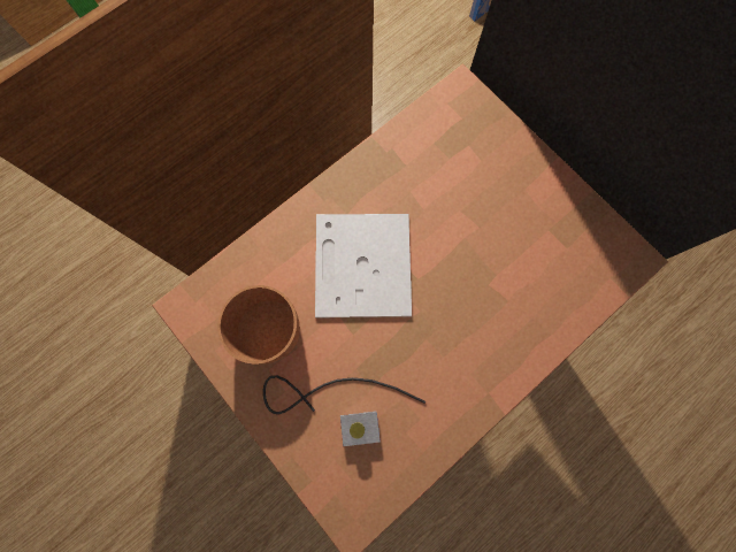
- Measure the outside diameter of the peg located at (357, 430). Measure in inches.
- 1.0 in.
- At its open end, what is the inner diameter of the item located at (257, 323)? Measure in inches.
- 4.9 in.
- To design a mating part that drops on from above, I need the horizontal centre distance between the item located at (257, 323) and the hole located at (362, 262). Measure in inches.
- 8.7 in.
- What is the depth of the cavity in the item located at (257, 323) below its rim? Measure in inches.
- 3.4 in.
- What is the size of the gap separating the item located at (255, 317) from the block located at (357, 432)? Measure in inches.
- 5.7 in.
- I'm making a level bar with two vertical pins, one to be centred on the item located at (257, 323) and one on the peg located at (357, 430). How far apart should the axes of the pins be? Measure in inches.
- 9.6 in.
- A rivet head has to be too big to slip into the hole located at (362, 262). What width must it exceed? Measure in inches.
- 1.0 in.
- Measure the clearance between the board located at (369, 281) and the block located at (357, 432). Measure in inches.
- 6.8 in.
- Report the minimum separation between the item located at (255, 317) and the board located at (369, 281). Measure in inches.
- 1.2 in.
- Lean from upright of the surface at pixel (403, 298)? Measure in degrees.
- 90 deg.
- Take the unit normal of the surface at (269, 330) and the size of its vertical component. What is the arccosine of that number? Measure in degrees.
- 0 deg.
